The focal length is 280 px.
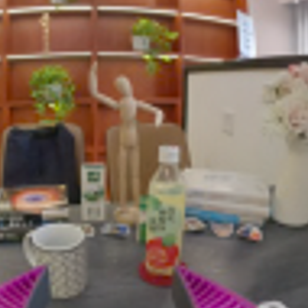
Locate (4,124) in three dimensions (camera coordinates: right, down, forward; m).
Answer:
(-1.320, -0.269, 2.274)

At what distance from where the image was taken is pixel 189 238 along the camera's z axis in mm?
573

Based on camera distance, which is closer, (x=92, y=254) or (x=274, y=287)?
(x=274, y=287)

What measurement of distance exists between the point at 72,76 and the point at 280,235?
7.398ft

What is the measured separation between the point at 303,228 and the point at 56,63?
2335 mm

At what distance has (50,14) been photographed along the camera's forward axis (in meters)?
2.17

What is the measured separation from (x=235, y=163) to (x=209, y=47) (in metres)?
1.93

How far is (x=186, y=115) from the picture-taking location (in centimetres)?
159.2

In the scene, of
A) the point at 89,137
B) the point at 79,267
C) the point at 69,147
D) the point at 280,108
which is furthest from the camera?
the point at 89,137

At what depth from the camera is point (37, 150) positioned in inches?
44.49

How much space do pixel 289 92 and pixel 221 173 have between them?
0.925ft

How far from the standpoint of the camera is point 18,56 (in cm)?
212.5

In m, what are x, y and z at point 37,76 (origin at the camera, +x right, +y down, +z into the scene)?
(-0.959, -0.662, 2.169)

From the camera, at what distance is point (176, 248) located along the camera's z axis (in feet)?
1.40

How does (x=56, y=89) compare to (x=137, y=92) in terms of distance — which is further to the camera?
(x=137, y=92)

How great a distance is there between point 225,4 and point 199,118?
1966mm

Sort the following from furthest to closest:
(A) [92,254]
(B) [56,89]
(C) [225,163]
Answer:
(B) [56,89]
(C) [225,163]
(A) [92,254]

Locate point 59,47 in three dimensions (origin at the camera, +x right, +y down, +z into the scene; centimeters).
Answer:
(-80.8, -96.1, 229.4)

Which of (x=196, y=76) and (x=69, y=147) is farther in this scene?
(x=196, y=76)

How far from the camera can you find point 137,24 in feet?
7.54

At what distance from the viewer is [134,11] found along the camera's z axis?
2.34m

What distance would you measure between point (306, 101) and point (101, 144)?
85.69 inches

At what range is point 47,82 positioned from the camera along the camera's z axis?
219.3 centimetres
